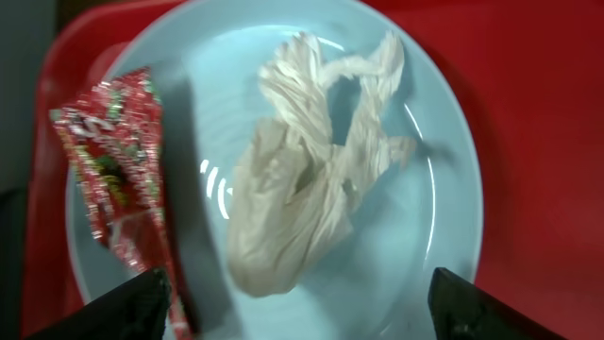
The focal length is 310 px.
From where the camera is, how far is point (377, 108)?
0.119 metres

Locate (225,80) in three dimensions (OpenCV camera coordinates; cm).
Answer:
(-3.5, -4.2, 14.7)

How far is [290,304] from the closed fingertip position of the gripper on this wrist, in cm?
4.7

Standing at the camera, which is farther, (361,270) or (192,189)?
(192,189)

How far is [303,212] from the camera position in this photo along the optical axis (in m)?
0.116

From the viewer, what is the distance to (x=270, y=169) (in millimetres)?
114

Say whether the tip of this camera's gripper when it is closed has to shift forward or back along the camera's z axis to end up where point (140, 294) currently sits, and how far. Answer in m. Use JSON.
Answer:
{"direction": "back", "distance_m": 0.018}

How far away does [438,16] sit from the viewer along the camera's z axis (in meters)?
0.127

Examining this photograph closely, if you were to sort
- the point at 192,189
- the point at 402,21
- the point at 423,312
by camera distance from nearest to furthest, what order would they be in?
the point at 423,312
the point at 402,21
the point at 192,189

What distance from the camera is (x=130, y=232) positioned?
14.3 centimetres

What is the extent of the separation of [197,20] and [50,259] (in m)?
0.160

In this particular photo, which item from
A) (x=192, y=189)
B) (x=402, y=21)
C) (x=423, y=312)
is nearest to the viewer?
(x=423, y=312)

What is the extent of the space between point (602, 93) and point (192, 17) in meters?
0.165

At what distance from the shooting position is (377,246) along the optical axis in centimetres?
12.4

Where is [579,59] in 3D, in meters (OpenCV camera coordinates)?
(0.104, -0.041, 0.112)

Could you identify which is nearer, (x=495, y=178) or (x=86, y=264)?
(x=495, y=178)

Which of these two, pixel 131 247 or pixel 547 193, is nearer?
pixel 547 193

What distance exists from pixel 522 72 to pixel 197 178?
0.482 ft

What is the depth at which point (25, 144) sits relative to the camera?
0.180 meters

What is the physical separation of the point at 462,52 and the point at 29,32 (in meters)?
0.239

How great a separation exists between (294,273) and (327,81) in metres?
0.077

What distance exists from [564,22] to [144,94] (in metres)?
0.176

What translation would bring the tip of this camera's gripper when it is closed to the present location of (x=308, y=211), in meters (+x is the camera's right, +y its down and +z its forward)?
(0.004, -0.019, 0.022)

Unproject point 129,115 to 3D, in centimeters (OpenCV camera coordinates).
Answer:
(-8.0, -2.5, 14.4)

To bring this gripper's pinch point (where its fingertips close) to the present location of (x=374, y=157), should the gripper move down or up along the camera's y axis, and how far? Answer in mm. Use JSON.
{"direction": "up", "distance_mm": 40}

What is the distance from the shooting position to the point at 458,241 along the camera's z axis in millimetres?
103

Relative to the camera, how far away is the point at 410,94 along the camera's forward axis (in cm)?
11.3
